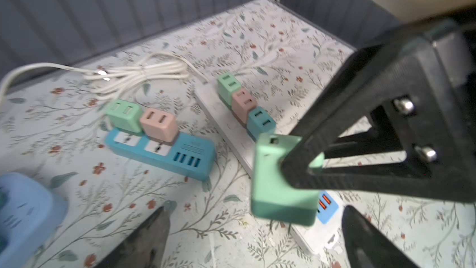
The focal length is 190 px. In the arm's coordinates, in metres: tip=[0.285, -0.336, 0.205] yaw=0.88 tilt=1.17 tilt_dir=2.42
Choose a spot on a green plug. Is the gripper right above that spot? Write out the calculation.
Green plug: at (281, 203)
Where the gripper would land: (241, 257)
Error right in the image ≈ 0.019 m
Error up in the image ≈ 0.012 m
Image right, in the arm's axes = (cos(yaw), sin(yaw)) = (cos(0.88), sin(0.88)) = (0.637, 0.771)
Image up, in the arm's axes = (-sin(yaw), cos(yaw)) = (-0.771, 0.637)
Move = error right · image right + error up · image up = 0.019 · (0.637, 0.771) + 0.012 · (-0.771, 0.637) = (0.003, 0.022) m
Target = tip + move = (0.285, -0.336) + (0.003, 0.022) = (0.288, -0.314) m
Distance to move = √(0.003² + 0.022²) = 0.022 m
Lined up (within 0.02 m)? 0.022 ≥ 0.02, so no
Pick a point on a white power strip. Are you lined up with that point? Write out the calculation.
White power strip: at (317, 237)
Where the gripper would land: (241, 257)
Error right in the image ≈ 0.091 m
Error up in the image ≈ 0.017 m
Image right, in the arm's axes = (cos(yaw), sin(yaw)) = (cos(0.88), sin(0.88)) = (0.637, 0.771)
Image up, in the arm's axes = (-sin(yaw), cos(yaw)) = (-0.771, 0.637)
Move = error right · image right + error up · image up = 0.091 · (0.637, 0.771) + 0.017 · (-0.771, 0.637) = (0.045, 0.081) m
Target = tip + move = (0.285, -0.336) + (0.045, 0.081) = (0.330, -0.255) m
Distance to move = √(0.045² + 0.081²) = 0.093 m
Lined up (within 0.02 m)? 0.093 ≥ 0.02, so no
